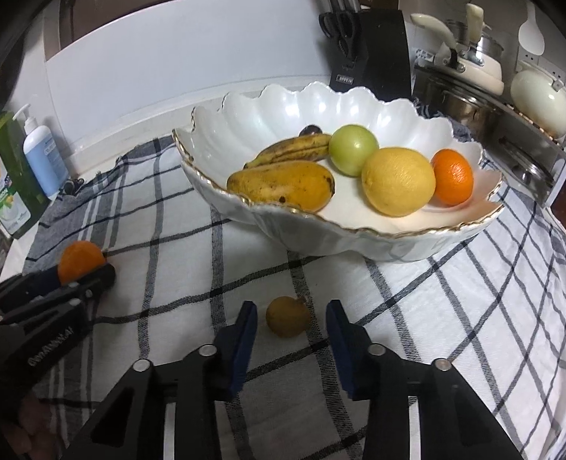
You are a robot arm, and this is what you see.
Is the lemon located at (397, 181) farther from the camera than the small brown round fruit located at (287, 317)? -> Yep
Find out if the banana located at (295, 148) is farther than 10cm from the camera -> Yep
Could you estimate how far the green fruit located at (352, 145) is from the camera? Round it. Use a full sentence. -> The green fruit located at (352, 145) is at a depth of 18cm.
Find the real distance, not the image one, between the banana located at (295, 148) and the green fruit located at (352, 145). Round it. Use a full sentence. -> The banana located at (295, 148) and the green fruit located at (352, 145) sit about 5cm from each other.
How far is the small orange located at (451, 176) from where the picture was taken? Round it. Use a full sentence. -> The range from the camera to the small orange located at (451, 176) is 14cm.
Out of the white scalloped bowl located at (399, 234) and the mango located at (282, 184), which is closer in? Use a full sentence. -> Checking the white scalloped bowl located at (399, 234) against the mango located at (282, 184), the one with less depth is the white scalloped bowl.
